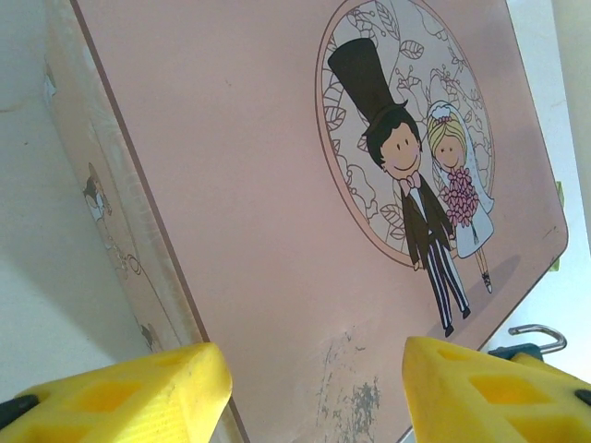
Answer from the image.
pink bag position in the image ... Not visible
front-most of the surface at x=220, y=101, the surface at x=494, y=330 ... surface at x=220, y=101
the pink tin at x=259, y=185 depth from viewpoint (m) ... 0.100
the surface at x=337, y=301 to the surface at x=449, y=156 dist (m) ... 0.087
